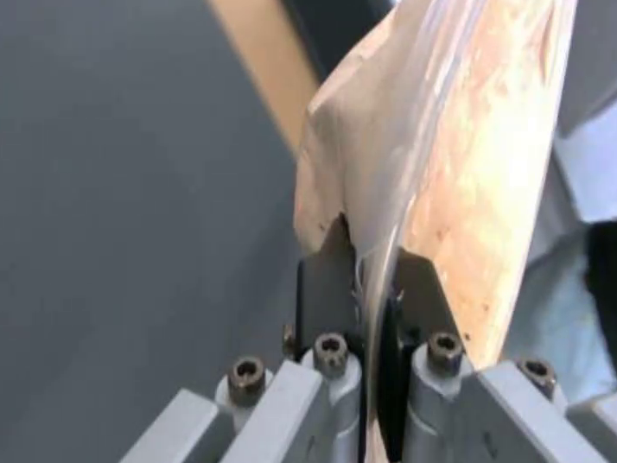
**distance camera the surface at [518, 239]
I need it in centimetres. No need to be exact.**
It's 17 cm away.

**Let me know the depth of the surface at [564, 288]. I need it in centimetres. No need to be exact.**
Maybe 105 cm.

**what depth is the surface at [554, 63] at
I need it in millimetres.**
Maybe 172 mm.

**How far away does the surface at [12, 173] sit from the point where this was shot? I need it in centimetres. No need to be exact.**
Roughly 20 cm from the viewpoint.

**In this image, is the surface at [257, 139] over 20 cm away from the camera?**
yes

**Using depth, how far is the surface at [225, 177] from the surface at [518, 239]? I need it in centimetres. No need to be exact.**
It's about 20 cm.

